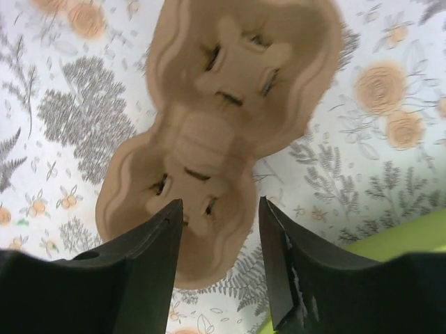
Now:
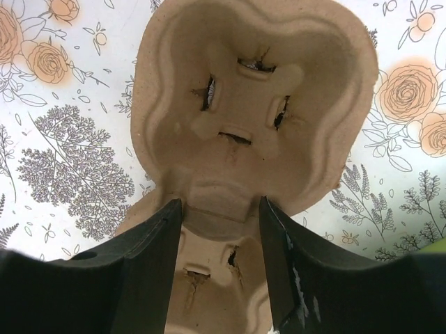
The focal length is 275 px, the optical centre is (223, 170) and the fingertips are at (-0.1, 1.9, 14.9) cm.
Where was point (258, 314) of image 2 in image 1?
[224, 248]
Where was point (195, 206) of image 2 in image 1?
[185, 134]
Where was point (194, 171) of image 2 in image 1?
[191, 109]
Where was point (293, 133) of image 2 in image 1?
[276, 93]
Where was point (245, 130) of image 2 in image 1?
[239, 92]
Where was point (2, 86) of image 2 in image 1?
[42, 32]
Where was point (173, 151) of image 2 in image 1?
[177, 91]
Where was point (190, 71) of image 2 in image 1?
[202, 29]
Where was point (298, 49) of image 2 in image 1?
[290, 27]
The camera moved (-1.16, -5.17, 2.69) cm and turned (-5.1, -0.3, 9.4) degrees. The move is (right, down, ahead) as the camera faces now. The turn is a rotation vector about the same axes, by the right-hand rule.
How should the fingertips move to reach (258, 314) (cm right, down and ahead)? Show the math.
In image 1: (224, 248)
Lens distortion: small
Corrected for the turn = (224, 248) rotated by (5.1, 0.3, -9.4) degrees = (236, 221)
Shift in y = 221 - 314 = -93 px
Pixels from centre = 221 - 170 = 51 px
Depth = (focal length * move down - pixels from centre * move ahead) / shift = (275 * (-5.17) - 51 * 2.69) / (-93) = (-1421.75 - 137.19) / (-93) = -1558.94 / (-93) = 16.8 cm
Right of the camera = (x - centre x) * depth / focal length = (258 - 223) * 16.8 / 275 = 2.1 cm
Down from the camera = (y - centre y) * depth / focal length = (314 - 170) * 16.8 / 275 = 8.8 cm
From the fingertips = (right, down, depth) - fingertips = (2.1, 8.8, 16.8) - (-0.1, 1.9, 14.9) = (2.2, 6.9, 1.9) cm
Would closing now pinch that exact spot? no
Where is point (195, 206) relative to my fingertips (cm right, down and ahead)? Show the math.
In image 1: (185, 134)
Lens distortion: small
Corrected for the turn = (185, 134) rotated by (5.1, 0.3, -9.4) degrees = (178, 116)
Shift in y = 116 - 206 = -90 px
Pixels from centre = 116 - 170 = -54 px
Depth = (focal length * move down - pixels from centre * move ahead) / shift = (275 * (-5.17) - (-54) * 2.69) / (-90) = (-1421.75 - (-145.26)) / (-90) = -1276.49 / (-90) = 14.2 cm
Right of the camera = (x - centre x) * depth / focal length = (195 - 223) * 14.2 / 275 = -1.4 cm
Down from the camera = (y - centre y) * depth / focal length = (206 - 170) * 14.2 / 275 = 1.9 cm
From the fingertips = (right, down, depth) - fingertips = (-1.4, 1.9, 14.2) - (-0.1, 1.9, 14.9) = (-1.3, 0.0, -0.7) cm
Would closing now pinch that exact spot? yes
